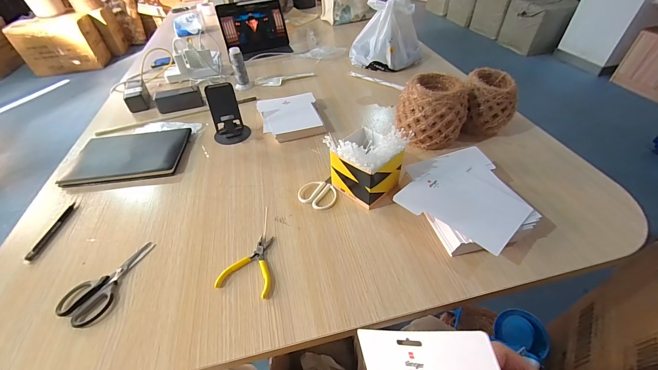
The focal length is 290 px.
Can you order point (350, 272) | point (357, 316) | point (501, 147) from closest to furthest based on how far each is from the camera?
point (357, 316) → point (350, 272) → point (501, 147)

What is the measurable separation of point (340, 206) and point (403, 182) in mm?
141

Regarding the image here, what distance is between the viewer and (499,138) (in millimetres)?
715

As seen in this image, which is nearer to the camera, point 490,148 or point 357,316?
point 357,316

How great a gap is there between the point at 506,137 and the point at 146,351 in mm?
830

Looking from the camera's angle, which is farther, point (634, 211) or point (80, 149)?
point (80, 149)

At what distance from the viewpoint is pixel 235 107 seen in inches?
28.31

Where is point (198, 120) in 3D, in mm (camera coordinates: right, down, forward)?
(-383, -189, 849)

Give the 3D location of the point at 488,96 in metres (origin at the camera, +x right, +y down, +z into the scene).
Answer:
(0.358, -0.198, 0.649)

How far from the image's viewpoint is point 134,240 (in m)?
0.541

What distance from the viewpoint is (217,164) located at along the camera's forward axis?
2.277 feet

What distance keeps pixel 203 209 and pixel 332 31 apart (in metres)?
1.233

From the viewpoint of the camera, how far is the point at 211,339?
16.04 inches

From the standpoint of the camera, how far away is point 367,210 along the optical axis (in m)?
0.564

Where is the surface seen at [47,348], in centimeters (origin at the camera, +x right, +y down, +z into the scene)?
(-39.6, 23.0, 40.7)

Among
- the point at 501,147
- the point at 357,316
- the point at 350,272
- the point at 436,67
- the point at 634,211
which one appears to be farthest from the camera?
the point at 436,67

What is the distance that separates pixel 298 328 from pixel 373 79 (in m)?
0.816

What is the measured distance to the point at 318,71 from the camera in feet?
3.475

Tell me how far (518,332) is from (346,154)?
85.5 cm

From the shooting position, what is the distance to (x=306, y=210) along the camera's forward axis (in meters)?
0.570

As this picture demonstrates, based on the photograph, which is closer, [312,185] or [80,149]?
[312,185]

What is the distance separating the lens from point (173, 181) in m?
0.655

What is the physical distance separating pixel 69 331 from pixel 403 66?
1.078 meters
